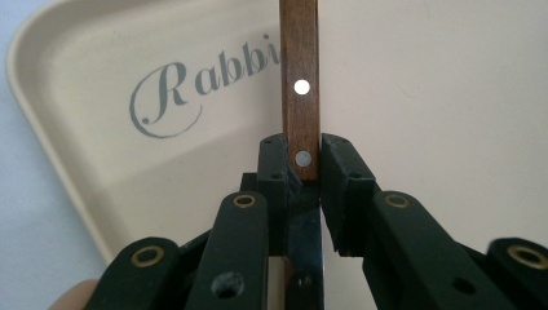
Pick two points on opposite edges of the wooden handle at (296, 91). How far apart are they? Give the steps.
Physical span ≈ 1.3 cm
Opposite edges: (281, 92), (317, 91)
Span in the image = √((317 - 281)² + (92 - 91)²) = 36 px
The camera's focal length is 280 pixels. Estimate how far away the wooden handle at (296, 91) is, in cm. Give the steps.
Depth = focal length · physical span / span in the image = 280 · 1.3 / 36 = 10.1 cm
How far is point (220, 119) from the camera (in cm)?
12.5
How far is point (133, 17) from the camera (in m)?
0.126
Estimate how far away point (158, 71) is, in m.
0.123
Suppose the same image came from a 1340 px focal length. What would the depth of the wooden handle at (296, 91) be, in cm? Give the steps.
Depth = focal length · physical span / span in the image = 1340 · 1.3 / 36 = 48.4 cm
